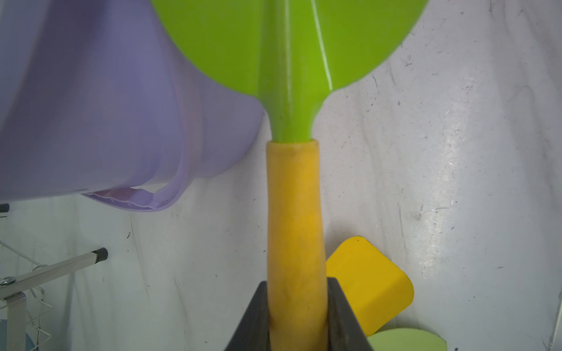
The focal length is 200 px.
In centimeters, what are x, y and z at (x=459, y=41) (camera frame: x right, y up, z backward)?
(15.1, 11.0, -17.1)

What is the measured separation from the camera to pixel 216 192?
223 mm

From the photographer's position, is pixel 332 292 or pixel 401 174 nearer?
pixel 332 292

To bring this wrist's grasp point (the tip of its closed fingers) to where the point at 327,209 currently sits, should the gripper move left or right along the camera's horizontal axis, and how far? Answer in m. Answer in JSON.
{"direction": "right", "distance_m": 0.040}

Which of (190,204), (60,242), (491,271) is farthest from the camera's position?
(60,242)

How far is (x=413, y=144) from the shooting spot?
0.178 metres

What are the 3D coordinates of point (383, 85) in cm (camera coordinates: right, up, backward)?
(9.1, 7.9, -18.4)

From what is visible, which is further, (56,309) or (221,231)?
(56,309)

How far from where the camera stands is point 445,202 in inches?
6.77

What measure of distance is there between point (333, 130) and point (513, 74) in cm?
15.0

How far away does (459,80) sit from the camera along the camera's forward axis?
0.171 meters

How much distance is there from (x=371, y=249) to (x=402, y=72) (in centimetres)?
15.4

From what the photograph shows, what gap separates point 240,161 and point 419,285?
20.4cm

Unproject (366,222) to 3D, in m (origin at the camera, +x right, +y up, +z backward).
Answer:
(0.076, -0.042, -0.186)

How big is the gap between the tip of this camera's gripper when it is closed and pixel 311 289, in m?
0.034

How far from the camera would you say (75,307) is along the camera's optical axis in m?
0.271

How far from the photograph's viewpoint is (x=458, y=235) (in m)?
0.169

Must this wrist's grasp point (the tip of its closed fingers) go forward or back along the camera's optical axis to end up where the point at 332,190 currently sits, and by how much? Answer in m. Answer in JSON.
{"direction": "forward", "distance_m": 0.098}

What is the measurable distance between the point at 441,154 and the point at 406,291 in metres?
0.116

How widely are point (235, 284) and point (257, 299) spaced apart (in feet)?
0.526

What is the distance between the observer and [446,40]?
0.569 feet

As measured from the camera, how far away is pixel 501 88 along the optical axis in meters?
0.164

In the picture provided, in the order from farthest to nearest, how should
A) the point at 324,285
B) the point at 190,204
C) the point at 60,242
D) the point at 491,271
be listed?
the point at 60,242
the point at 190,204
the point at 491,271
the point at 324,285

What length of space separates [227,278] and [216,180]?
0.335 ft

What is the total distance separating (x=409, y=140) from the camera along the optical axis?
17.9cm

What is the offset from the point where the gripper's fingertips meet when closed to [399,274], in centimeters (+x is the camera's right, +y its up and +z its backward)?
(9.6, -2.9, -7.2)

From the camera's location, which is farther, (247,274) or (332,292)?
(247,274)
